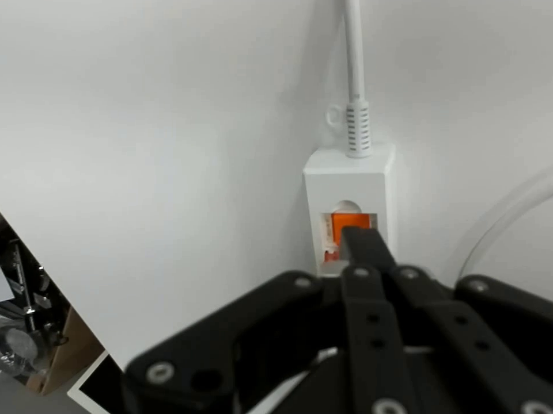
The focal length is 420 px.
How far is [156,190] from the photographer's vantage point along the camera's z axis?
1.052 ft

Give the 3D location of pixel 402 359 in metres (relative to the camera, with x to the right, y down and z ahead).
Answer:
(0.025, 0.030, 0.082)

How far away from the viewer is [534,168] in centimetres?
22.7

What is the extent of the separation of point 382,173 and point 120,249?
24.3 centimetres

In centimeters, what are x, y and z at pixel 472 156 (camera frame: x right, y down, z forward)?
(11.0, -2.8, 23.6)

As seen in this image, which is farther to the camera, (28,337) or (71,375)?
(71,375)

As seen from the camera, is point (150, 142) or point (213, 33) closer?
point (213, 33)

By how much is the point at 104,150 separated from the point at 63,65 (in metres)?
0.064

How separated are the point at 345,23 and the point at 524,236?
0.160 meters

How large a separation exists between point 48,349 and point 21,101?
761mm

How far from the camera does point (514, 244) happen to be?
24.9 cm

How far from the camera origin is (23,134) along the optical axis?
0.338 metres

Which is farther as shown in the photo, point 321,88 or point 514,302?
point 321,88

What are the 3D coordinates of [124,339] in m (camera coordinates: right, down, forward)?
(-0.149, 0.131, 0.418)

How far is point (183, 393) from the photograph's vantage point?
0.275 feet

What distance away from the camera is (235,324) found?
0.331 feet

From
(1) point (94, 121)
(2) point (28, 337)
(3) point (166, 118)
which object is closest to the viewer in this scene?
(3) point (166, 118)

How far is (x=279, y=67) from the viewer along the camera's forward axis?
0.818 feet

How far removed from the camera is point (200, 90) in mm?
272

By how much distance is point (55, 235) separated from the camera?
14.95 inches

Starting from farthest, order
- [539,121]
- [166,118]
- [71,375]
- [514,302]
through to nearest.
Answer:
[71,375] → [166,118] → [539,121] → [514,302]

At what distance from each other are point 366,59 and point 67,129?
0.227 metres

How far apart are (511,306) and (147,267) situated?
0.305m
